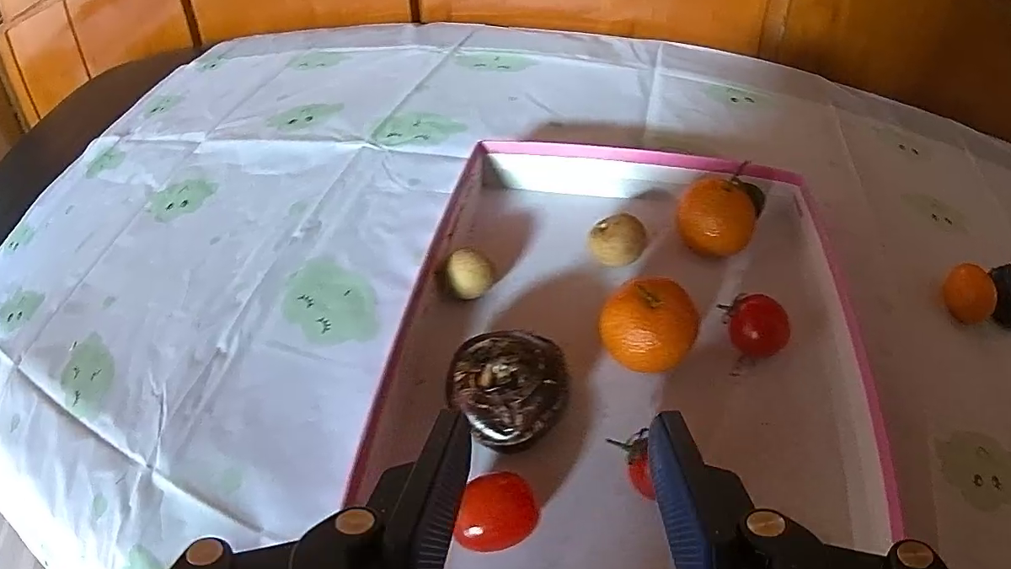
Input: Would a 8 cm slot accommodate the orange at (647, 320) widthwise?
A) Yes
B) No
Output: A
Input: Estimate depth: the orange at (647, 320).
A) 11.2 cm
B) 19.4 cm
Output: B
